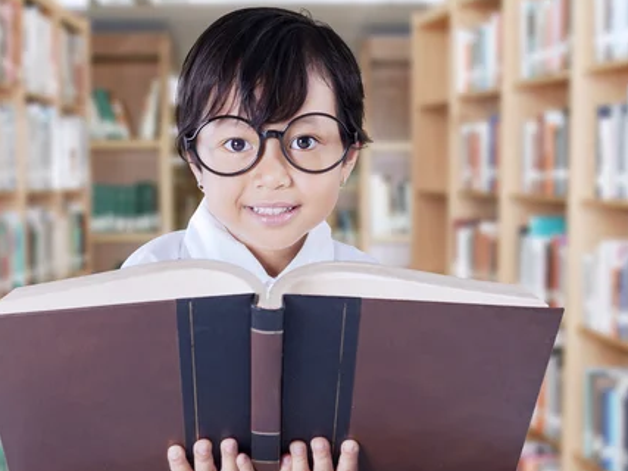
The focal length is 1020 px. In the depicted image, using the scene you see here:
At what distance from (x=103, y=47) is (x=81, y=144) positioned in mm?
1126

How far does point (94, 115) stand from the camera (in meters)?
5.90

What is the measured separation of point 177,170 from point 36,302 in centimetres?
498

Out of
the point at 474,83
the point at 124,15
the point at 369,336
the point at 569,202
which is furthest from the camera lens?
the point at 124,15

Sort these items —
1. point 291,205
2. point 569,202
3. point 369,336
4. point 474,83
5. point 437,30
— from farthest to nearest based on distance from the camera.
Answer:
point 437,30, point 474,83, point 569,202, point 291,205, point 369,336

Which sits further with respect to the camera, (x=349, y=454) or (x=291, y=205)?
(x=291, y=205)

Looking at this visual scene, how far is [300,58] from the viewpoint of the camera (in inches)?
54.9

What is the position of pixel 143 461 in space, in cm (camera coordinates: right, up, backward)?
(-18, -24, -106)

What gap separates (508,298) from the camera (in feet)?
3.20

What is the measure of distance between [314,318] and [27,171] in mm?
3376

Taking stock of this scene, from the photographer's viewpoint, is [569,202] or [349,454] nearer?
[349,454]

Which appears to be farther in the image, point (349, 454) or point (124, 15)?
point (124, 15)

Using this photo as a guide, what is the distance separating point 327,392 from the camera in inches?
40.4

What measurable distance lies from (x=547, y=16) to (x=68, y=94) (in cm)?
252

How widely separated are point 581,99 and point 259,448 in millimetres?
2315

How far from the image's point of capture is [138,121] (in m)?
6.00

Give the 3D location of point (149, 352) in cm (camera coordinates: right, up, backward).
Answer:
(-16, -11, -99)

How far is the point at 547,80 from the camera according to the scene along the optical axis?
11.2ft

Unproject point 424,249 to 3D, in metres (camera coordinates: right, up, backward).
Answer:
(0.55, -0.07, -5.05)

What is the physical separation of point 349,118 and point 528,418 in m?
0.58

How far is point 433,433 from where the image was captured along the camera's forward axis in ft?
3.40

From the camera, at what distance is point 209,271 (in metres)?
0.99

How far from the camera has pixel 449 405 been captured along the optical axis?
40.1 inches
